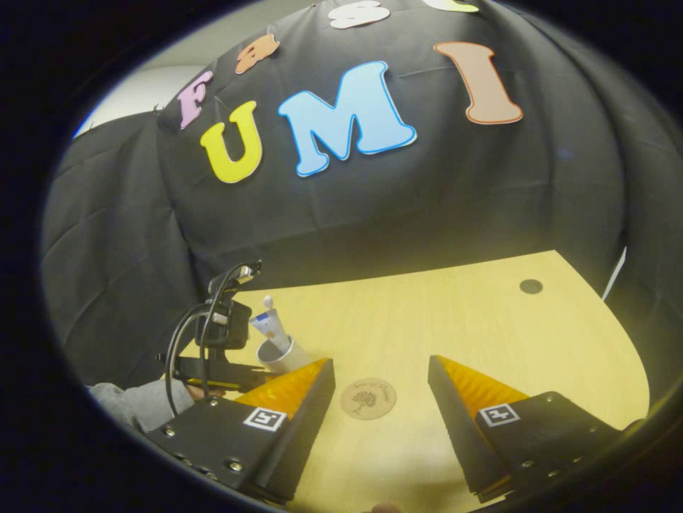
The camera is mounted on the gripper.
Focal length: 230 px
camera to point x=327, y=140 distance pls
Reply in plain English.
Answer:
The depth is 56 cm.
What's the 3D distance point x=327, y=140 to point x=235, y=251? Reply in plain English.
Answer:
Just about 63 cm.
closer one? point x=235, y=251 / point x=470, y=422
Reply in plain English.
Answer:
Pretty sure it's point x=470, y=422.
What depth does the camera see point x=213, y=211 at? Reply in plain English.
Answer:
The depth is 86 cm.
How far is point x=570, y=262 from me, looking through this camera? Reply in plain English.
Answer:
About 41 cm from the camera.
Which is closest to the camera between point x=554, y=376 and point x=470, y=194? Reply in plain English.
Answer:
It looks like point x=554, y=376 is nearer.
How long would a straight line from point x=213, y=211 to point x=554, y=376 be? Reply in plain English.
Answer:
Just about 119 cm.
